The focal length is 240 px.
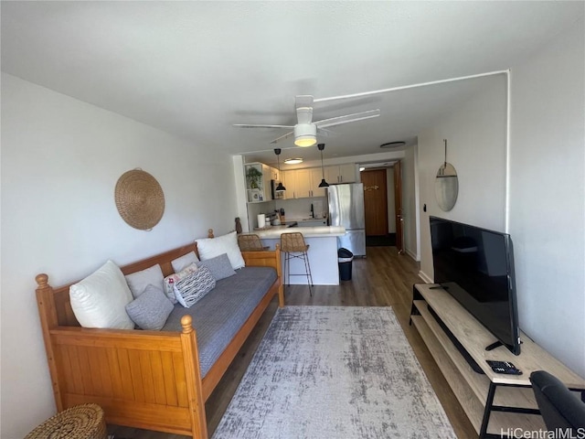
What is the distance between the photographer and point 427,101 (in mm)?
2355

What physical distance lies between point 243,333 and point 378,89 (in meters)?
2.37

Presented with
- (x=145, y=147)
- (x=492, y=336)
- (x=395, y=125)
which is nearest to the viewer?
(x=492, y=336)

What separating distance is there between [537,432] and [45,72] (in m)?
3.57

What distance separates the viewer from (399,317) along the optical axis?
2836mm

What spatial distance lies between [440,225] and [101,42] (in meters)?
2.78

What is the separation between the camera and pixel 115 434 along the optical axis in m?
1.66

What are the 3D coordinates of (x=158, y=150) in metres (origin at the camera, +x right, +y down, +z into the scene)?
(-1.51, -0.78, 2.74)

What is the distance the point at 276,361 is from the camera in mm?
2234

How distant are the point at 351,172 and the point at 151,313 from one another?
16.1 feet

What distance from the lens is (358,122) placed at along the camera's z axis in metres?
2.92

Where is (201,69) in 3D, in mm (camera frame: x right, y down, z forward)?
(-587, -965, 1570)

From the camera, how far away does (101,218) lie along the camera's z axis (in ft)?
6.66

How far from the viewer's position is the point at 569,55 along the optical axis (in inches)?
54.6

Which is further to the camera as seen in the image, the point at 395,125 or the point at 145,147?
the point at 395,125

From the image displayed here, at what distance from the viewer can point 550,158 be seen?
153cm

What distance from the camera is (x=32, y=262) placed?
5.16ft

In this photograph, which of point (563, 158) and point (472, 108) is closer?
point (563, 158)

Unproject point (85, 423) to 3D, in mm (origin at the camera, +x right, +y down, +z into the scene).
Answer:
(-1091, 1077, 1281)

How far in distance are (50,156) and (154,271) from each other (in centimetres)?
117

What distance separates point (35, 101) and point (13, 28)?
2.17 feet

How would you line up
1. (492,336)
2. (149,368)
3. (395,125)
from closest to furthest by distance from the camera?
(149,368)
(492,336)
(395,125)

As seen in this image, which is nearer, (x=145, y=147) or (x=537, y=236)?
(x=537, y=236)
